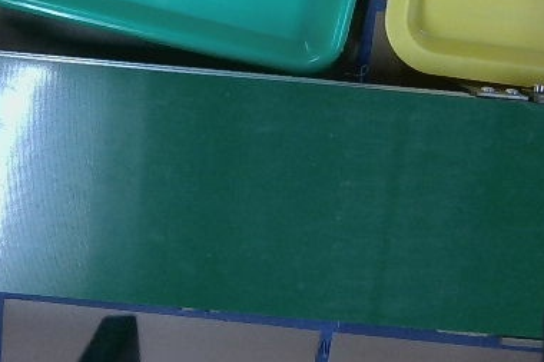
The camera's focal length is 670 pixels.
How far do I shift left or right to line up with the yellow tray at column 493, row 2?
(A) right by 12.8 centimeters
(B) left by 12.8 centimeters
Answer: A
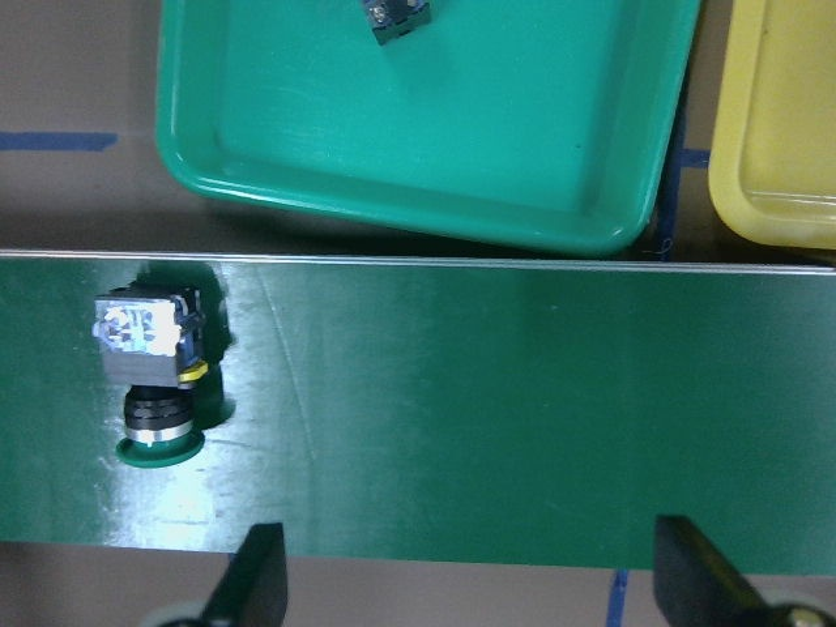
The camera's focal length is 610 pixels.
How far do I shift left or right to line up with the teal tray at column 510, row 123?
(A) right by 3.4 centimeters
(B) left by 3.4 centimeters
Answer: A
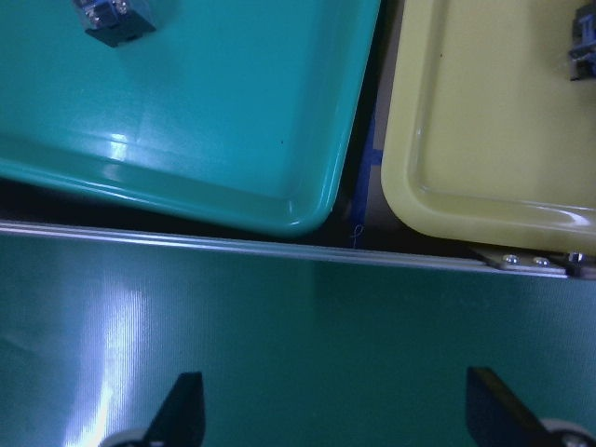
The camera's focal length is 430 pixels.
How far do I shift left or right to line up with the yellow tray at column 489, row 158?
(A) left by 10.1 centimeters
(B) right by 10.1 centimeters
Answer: B
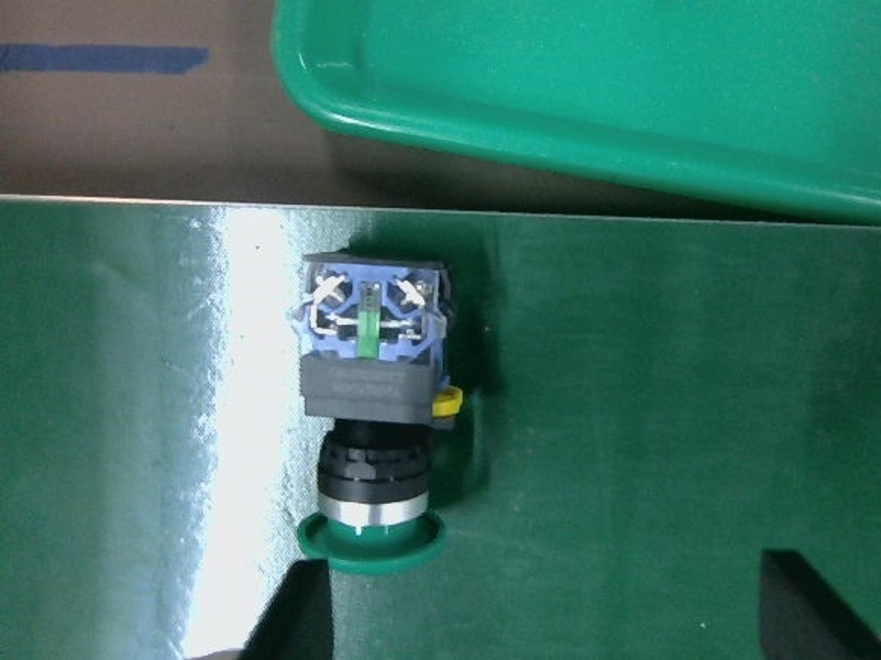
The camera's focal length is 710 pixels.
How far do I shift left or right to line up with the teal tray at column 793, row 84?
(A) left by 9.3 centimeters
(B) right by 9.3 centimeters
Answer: B
